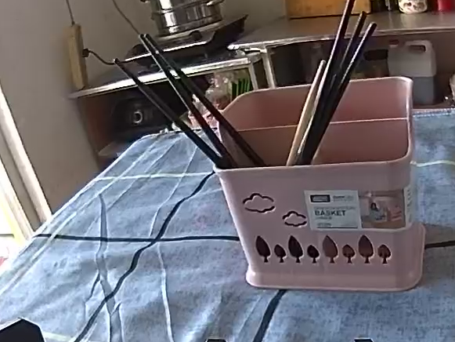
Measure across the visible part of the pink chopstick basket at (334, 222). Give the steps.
Real size ≈ 14.1 cm
Opposite edges: (226, 199), (413, 182)
Size in the image = √((413 − 226)² + (199 − 182)²) = 188 px
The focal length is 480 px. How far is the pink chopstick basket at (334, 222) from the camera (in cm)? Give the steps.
Depth = focal length × real size ÷ size in the image = 480 × 14.1 ÷ 188 = 36.0 cm
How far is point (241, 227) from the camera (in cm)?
38.7
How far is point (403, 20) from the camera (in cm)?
131.6
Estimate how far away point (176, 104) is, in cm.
165.4
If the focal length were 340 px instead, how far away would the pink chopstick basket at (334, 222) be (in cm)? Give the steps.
Depth = focal length × real size ÷ size in the image = 340 × 14.1 ÷ 188 = 25.5 cm
